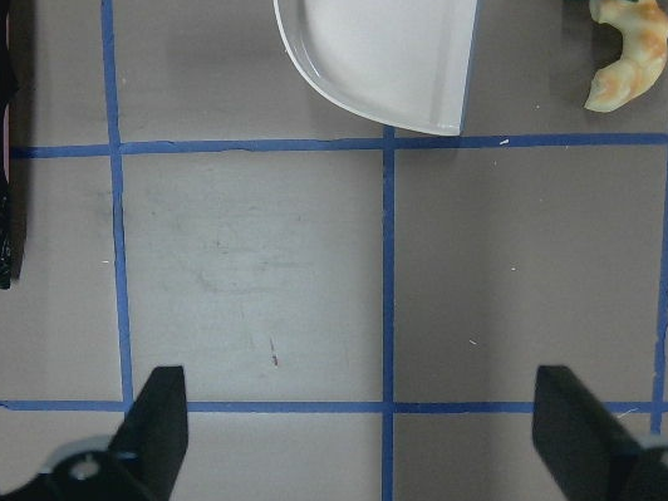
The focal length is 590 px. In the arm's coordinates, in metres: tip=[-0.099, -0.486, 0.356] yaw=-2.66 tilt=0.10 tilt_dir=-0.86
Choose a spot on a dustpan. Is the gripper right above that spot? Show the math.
Dustpan: pixel (389, 18)
Where the gripper would land: (351, 228)
Error right in the image: about 0.034 m
Error up in the image: about 0.174 m
Image right, in the arm's axes = (cos(yaw), sin(yaw)) = (cos(-2.66), sin(-2.66)) = (-0.886, -0.463)
Image up, in the arm's axes = (-sin(yaw), cos(yaw)) = (0.463, -0.886)
Move = error right * image right + error up * image up = 0.034 * (-0.886, -0.463) + 0.174 * (0.463, -0.886) = (0.050, -0.170) m
New position = tip + move = (-0.099, -0.486) + (0.050, -0.170) = (-0.049, -0.656) m
Length of the move = sqrt(0.050^2 + (-0.170)^2) = 0.177 m
Lined up (within 0.02 m)? 0.177 >= 0.02, so no
